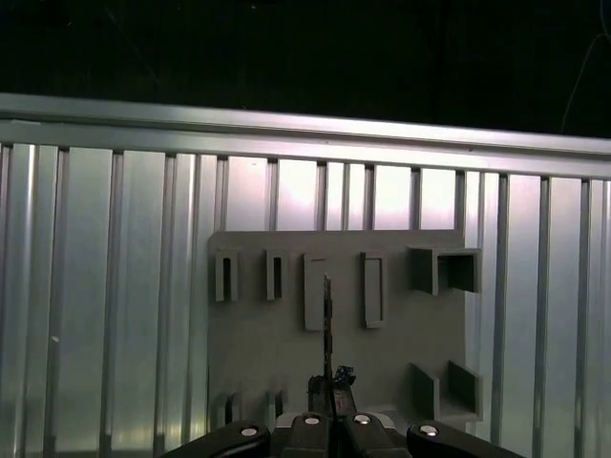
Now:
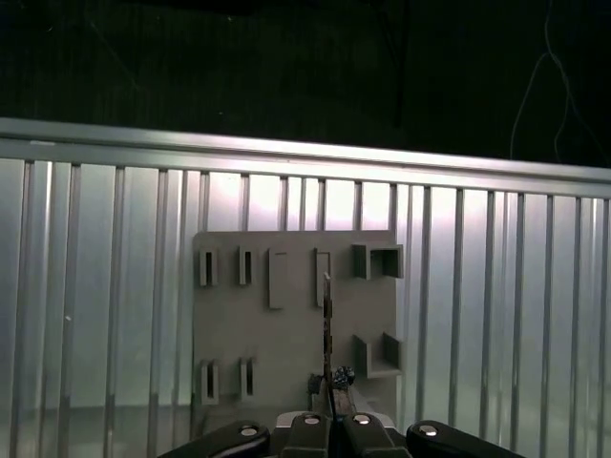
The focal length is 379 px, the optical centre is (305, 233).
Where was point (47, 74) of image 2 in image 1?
[66, 70]
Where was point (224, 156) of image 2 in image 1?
[246, 136]
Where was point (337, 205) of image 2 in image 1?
[389, 198]
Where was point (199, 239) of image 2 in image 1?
[214, 240]
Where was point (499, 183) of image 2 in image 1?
[596, 169]
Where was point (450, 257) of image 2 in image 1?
[532, 264]
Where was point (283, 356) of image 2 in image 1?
hidden
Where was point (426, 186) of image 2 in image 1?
[502, 174]
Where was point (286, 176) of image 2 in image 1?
[325, 162]
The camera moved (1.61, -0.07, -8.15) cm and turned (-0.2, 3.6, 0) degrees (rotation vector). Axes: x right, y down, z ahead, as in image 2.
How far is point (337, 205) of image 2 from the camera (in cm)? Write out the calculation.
Match in image 1: (389, 198)
Lens distortion: small
Corrected for the turn = (389, 198) rotated by (0.2, -3.6, 0) degrees = (364, 197)
Parallax in x = 364 - 337 = 27 px
Pixels from centre = 364 - 305 = 59 px
Depth = (focal length * move right - pixels from centre * move ahead) / parallax = (379 * 1.61 - 59 * (-8.15)) / 27 = (610.19 - (-480.85)) / 27 = 1091.04 / 27 = 40.4 cm
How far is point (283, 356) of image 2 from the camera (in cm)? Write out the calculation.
Match in image 1: hidden, so can't triangulate
Depth: about 37.8 cm
